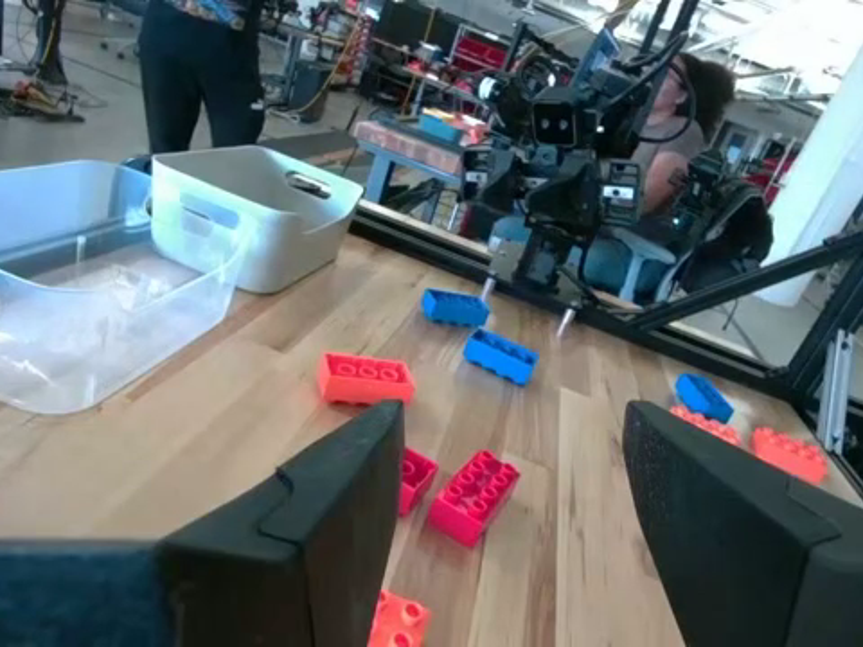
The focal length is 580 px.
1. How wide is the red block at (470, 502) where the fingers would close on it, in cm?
3.3 centimeters
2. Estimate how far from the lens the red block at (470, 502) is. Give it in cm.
33.8 centimeters
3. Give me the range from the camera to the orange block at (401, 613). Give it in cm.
24.9 centimeters
